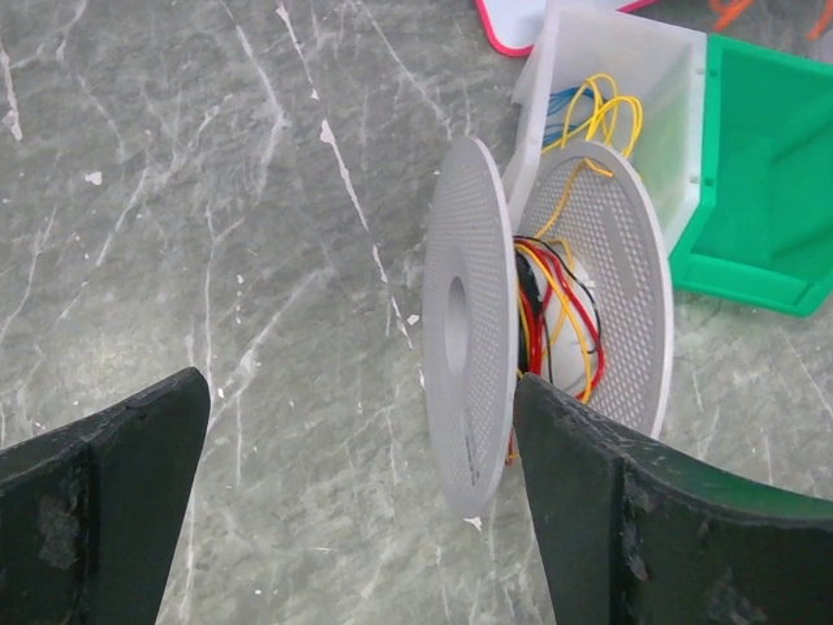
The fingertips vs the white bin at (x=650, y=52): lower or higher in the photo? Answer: lower
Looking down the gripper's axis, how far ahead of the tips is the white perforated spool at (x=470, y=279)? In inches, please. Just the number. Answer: 4.2
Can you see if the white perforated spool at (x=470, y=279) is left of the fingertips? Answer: no
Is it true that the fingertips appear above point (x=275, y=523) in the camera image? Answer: yes
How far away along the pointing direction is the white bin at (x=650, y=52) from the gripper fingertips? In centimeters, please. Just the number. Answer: 34.1
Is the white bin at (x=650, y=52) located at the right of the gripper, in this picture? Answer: yes
